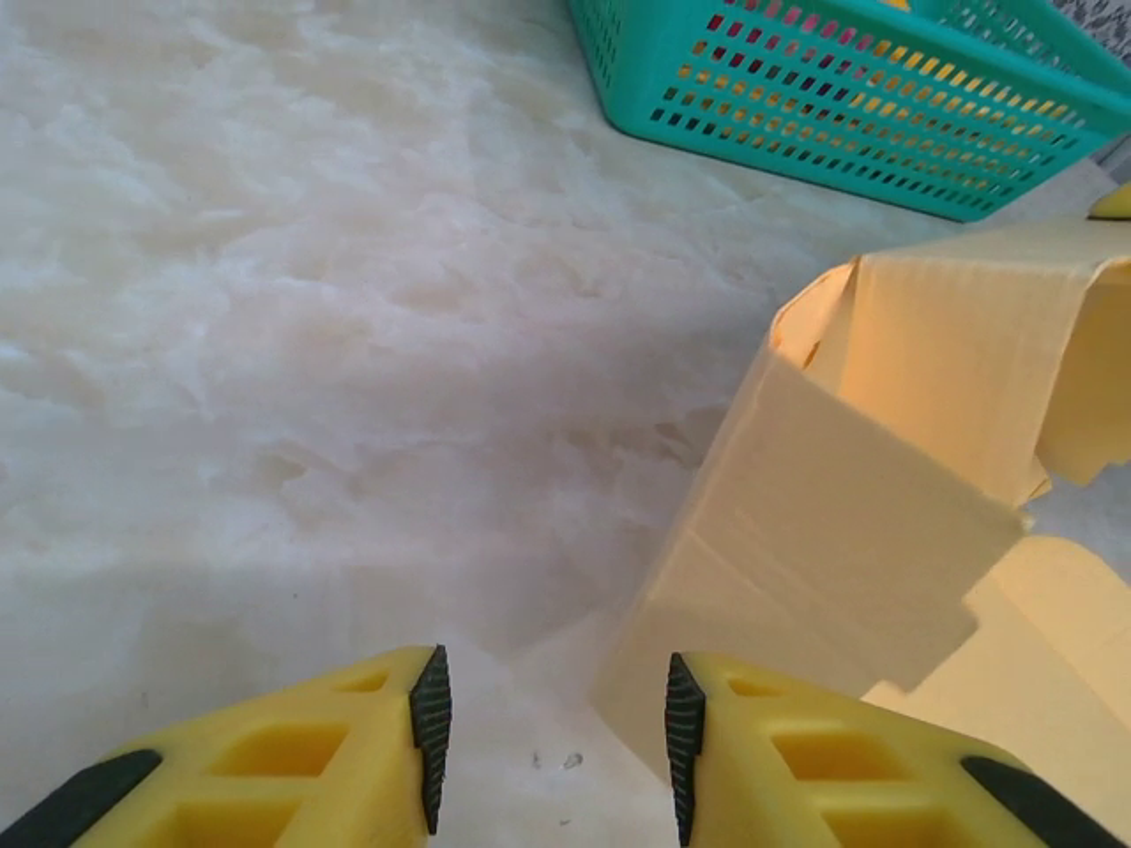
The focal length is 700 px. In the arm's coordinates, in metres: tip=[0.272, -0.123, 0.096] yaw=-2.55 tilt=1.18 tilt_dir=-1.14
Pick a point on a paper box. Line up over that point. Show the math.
Paper box: at (849, 513)
Spot straight below the gripper: (422, 811)
Gap right in the image ≈ 0.039 m
Gap up in the image ≈ 0.023 m
Image right, in the arm's axes = (cos(yaw), sin(yaw)) = (cos(-2.55), sin(-2.55)) = (-0.830, -0.558)
Image up, in the arm's axes = (-sin(yaw), cos(yaw)) = (0.558, -0.830)
Move = gap right × image right + gap up × image up = 0.039 × (-0.830, -0.558) + 0.023 × (0.558, -0.830) = (-0.020, -0.041) m
New position = tip + move = (0.272, -0.123) + (-0.020, -0.041) = (0.252, -0.164) m
Length of the move = √((-0.020)² + (-0.041)²) = 0.046 m
Lined up before the move (within 0.02 m)? 0.046 ≥ 0.02, so no
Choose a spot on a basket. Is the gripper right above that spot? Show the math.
Basket: at (849, 89)
Spot straight below the gripper: (422, 811)
Gap right in the image ≈ 0.160 m
Gap up in the image ≈ 0.324 m
Image right, in the arm's axes = (cos(yaw), sin(yaw)) = (cos(-2.55), sin(-2.55)) = (-0.830, -0.558)
Image up, in the arm's axes = (-sin(yaw), cos(yaw)) = (0.558, -0.830)
Move = gap right × image right + gap up × image up = 0.160 × (-0.830, -0.558) + 0.324 × (0.558, -0.830) = (0.048, -0.358) m
New position = tip + move = (0.272, -0.123) + (0.048, -0.358) = (0.320, -0.481) m
Length of the move = √(0.048² + (-0.358)²) = 0.361 m
Lined up (within 0.02 m)? 0.361 ≥ 0.02, so no
